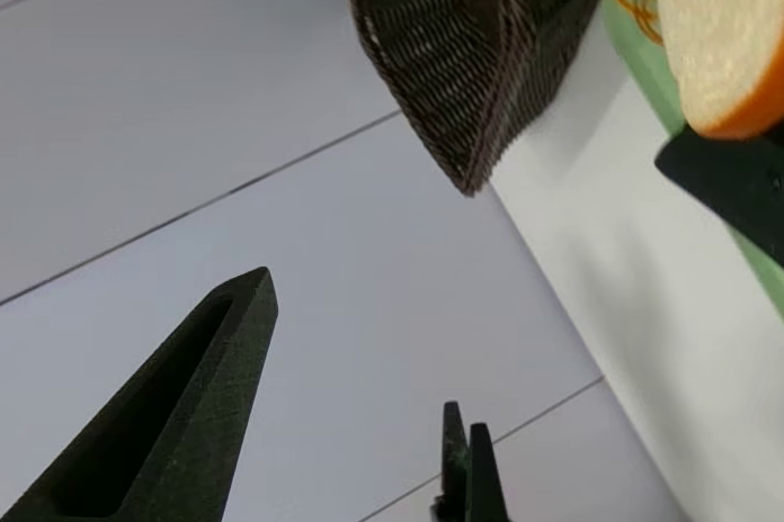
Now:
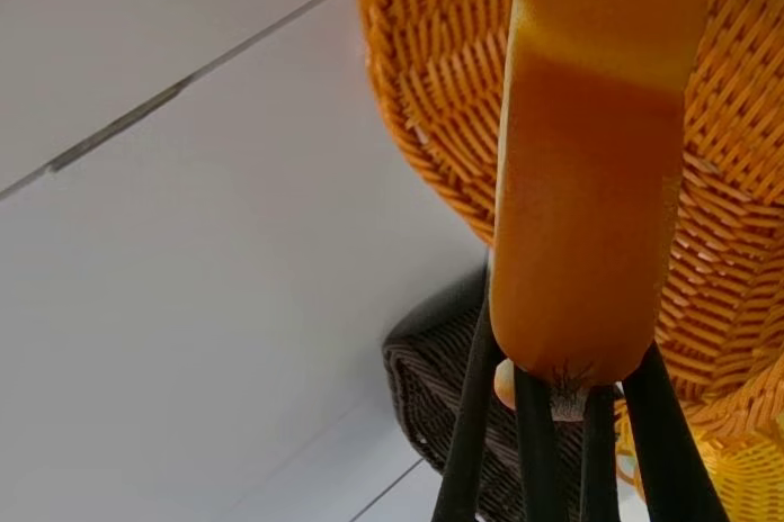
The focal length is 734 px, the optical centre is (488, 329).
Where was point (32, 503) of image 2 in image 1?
out of view
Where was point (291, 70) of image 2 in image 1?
out of view
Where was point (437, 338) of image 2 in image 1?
out of view
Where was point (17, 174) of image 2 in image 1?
out of view
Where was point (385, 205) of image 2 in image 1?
out of view
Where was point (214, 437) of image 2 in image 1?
out of view
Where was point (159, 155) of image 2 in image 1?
out of view
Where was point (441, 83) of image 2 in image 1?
out of view
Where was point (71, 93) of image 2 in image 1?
out of view
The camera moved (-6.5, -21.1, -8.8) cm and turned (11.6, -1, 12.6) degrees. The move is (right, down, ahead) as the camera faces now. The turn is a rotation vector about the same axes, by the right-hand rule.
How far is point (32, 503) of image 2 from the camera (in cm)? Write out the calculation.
In image 1: out of view, so can't triangulate
Estimated depth ≈ 37.0 cm
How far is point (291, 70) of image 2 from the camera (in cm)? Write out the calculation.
In image 1: out of view, so can't triangulate
Estimated depth ≈ 28.4 cm
